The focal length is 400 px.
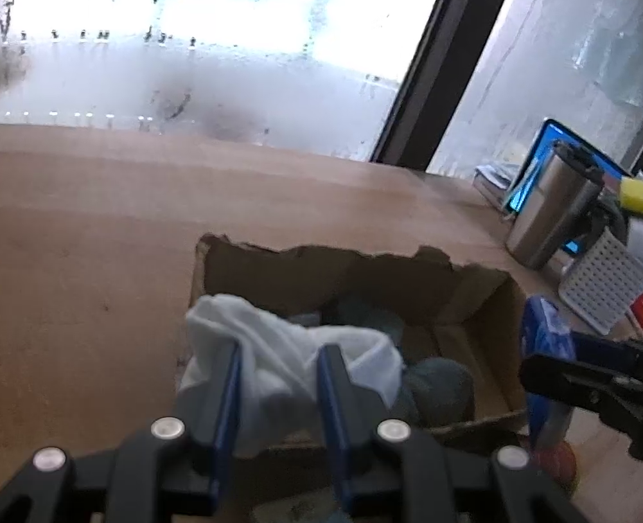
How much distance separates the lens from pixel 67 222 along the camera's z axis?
10.75 inches

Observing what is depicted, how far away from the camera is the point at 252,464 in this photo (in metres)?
0.20

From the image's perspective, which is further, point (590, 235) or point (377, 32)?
point (377, 32)

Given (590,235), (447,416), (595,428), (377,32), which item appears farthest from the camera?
(377,32)

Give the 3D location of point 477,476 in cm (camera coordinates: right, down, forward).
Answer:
(3.5, 4.6, 7.1)

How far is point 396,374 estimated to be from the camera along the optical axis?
14.7cm

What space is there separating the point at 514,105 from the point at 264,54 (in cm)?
43.1

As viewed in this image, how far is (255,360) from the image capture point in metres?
0.12

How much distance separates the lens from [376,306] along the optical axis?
11.41 inches

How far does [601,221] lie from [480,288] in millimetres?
246

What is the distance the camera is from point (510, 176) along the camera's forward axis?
0.59 metres

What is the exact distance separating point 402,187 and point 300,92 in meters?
0.19

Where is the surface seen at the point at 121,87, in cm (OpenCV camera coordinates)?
(-25.0, -22.3, 42.0)

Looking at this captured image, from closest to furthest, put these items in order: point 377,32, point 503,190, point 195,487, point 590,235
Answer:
point 195,487 < point 590,235 < point 377,32 < point 503,190

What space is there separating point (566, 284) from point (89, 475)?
54.0 cm

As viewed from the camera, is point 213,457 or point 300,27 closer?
point 213,457

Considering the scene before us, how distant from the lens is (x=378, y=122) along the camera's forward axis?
1.937 feet

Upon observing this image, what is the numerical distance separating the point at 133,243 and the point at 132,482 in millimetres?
259

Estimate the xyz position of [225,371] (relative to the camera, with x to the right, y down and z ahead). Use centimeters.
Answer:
(-2.6, 3.0, 10.3)

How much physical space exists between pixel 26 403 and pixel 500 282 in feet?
1.18

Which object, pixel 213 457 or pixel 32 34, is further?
pixel 32 34

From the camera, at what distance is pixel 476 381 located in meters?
0.30

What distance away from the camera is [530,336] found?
0.19m
